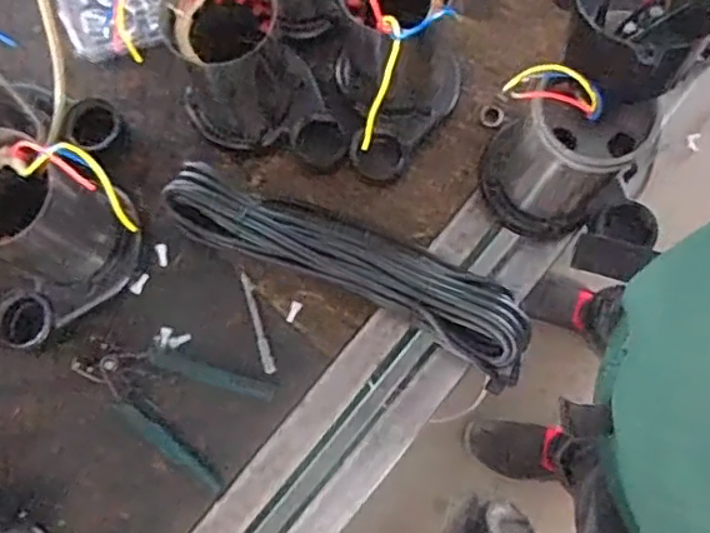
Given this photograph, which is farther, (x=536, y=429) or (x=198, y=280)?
(x=536, y=429)

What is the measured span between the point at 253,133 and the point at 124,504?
0.361 meters

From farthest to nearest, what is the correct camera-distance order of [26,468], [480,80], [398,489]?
[398,489]
[480,80]
[26,468]

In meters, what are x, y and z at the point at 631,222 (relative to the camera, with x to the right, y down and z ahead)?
(0.253, -0.041, 0.641)

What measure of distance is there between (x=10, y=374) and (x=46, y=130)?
0.766ft

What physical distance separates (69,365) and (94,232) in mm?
127

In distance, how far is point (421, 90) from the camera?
69.1 cm

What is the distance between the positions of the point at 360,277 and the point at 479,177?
16.3 centimetres

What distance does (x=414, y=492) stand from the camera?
1.341 metres

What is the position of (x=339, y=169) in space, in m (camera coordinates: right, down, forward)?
(-0.015, -0.096, 0.692)

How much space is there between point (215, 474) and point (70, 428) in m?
0.140

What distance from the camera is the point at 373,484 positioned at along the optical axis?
0.636 metres

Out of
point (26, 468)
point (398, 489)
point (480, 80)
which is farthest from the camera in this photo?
point (398, 489)

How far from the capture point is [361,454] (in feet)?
2.100

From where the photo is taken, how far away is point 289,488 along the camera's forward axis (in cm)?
63.6

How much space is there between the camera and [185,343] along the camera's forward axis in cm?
65.7

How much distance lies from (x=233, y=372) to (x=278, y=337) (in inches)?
2.05

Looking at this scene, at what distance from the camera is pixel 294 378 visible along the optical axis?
645 mm

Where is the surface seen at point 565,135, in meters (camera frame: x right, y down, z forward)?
(0.157, -0.097, 0.523)

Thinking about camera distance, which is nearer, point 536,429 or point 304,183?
point 304,183

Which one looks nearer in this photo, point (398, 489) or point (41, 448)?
point (41, 448)

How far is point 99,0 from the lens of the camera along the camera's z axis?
0.717 m

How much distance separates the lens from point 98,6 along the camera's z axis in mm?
715
